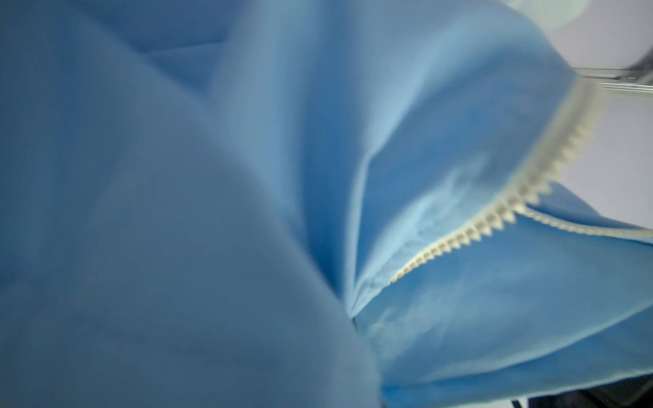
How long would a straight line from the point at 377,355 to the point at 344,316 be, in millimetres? The distance is about 103 millimetres.
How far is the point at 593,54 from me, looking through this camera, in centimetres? 51.1 centimetres from the camera.
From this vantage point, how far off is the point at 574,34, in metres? It's roughly 0.487 metres from the lens.
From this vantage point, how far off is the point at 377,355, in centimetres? Somewhere near 16.4 centimetres.
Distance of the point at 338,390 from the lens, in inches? Its depth is about 2.6 inches.
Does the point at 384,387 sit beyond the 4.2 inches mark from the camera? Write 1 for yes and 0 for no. 1
